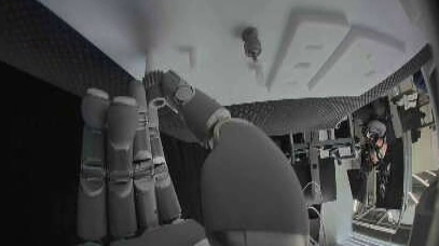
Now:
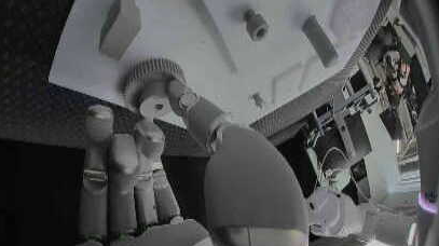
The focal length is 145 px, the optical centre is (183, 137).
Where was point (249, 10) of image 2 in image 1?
moved
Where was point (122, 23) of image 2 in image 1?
moved
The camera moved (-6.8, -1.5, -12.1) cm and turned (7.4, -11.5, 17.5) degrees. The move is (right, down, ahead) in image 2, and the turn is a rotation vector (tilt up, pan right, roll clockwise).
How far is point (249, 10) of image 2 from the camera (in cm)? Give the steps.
Match in image 1: it moved, so can't triangulate
Depth ≈ 7.8 cm
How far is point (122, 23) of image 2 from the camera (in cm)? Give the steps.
Match in image 1: it moved, so can't triangulate
Depth ≈ 5.4 cm
